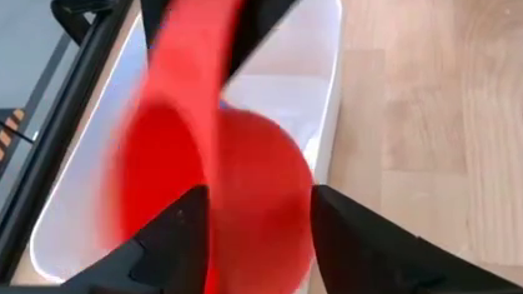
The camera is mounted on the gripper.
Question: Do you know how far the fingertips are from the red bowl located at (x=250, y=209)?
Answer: 8 millimetres

